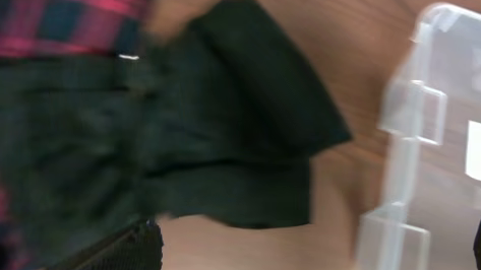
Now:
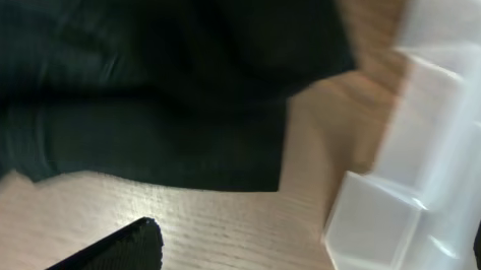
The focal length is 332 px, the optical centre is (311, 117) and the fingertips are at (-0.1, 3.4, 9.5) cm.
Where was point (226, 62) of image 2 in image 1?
[269, 139]
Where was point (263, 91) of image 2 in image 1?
[292, 154]
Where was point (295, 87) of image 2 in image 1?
[312, 150]
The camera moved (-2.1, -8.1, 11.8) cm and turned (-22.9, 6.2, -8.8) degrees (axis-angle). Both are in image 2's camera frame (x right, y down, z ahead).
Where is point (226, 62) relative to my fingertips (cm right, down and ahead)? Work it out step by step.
Match in image 1: (269, 139)
Lens distortion: small
Without the rotation = (269, 139) rotated by (22.9, -6.2, 8.8) degrees = (235, -9)
Shift in y = -9 - 62 = -71 px
Pixels from centre = -9 - 117 = -126 px
Depth = (focal length · move down - pixels from centre · move ahead) / shift = (332 · (-8.1) - (-126) · 11.8) / (-71) = (-2689.2 - (-1486.8)) / (-71) = -1202.4 / (-71) = 16.9 cm
Right of the camera = (x - centre x) · depth / focal length = (226 - 311) · 16.9 / 332 = -4.3 cm
Down from the camera = (y - centre y) · depth / focal length = (62 - 117) · 16.9 / 332 = -2.8 cm
From the fingertips = (right, down, depth) - fingertips = (-4.3, -2.8, 16.9) - (-0.1, 3.4, 9.5) = (-4.2, -6.2, 7.4) cm
Would closing now pinch that exact spot? no
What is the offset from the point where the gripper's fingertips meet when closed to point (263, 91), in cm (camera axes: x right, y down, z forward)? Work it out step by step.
Match in image 1: (292, 154)
Lens distortion: small
Without the rotation = (292, 154) rotated by (22.9, -6.2, 8.8) degrees = (259, 12)
Shift in y = 12 - 91 = -79 px
Pixels from centre = 12 - 117 = -105 px
Depth = (focal length · move down - pixels from centre · move ahead) / shift = (332 · (-8.1) - (-105) · 11.8) / (-79) = (-2689.2 - (-1239)) / (-79) = -1450.2 / (-79) = 18.4 cm
Right of the camera = (x - centre x) · depth / focal length = (263 - 311) · 18.4 / 332 = -2.7 cm
Down from the camera = (y - centre y) · depth / focal length = (91 - 117) · 18.4 / 332 = -1.4 cm
From the fingertips = (right, down, depth) - fingertips = (-2.7, -1.4, 18.4) - (-0.1, 3.4, 9.5) = (-2.6, -4.8, 8.9) cm
Would closing now pinch that exact spot? no
